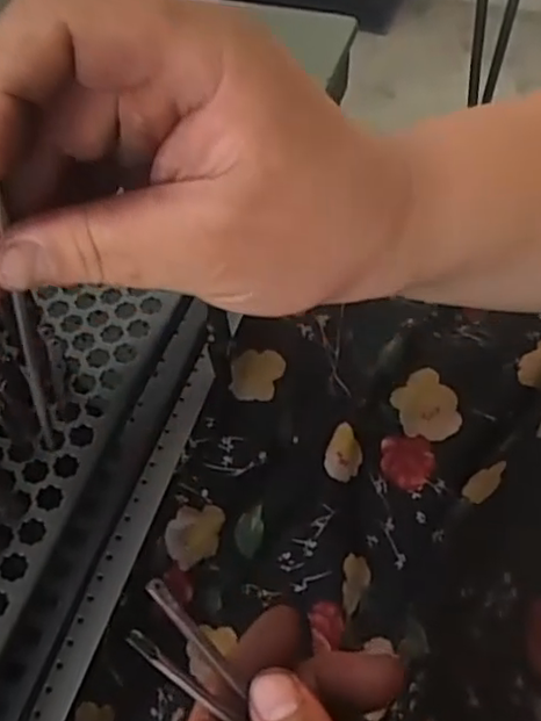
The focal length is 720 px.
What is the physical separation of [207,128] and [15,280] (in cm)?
6.1

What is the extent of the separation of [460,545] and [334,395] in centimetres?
10.1

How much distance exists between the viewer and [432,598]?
306 mm

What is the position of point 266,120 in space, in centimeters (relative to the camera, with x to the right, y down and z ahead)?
(-0.1, -5.8, 17.3)

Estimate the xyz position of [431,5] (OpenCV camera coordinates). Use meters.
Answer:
(0.327, -0.722, 1.444)

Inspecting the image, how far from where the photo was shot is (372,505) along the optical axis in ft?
1.171

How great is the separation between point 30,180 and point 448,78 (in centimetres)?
138.3

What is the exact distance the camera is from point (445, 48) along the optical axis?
1.378 m

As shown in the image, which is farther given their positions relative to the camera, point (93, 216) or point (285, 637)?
point (285, 637)

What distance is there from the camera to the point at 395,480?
36.0 centimetres

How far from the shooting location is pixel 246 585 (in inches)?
13.57

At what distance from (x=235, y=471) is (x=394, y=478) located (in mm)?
85

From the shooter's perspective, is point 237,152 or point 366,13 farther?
point 366,13

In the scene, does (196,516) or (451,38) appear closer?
(196,516)

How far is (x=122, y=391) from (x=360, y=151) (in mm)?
124

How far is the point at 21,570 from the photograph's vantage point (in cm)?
23.0

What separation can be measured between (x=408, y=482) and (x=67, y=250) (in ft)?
0.754

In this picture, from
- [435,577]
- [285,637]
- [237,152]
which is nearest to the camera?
[237,152]

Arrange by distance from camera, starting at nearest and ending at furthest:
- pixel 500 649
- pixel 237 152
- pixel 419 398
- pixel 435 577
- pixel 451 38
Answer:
pixel 237 152, pixel 500 649, pixel 435 577, pixel 419 398, pixel 451 38

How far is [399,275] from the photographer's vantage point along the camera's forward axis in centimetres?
22.3

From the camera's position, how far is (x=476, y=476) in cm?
32.7

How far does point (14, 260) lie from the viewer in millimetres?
179

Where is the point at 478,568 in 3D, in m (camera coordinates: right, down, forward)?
(0.080, 0.079, 0.282)
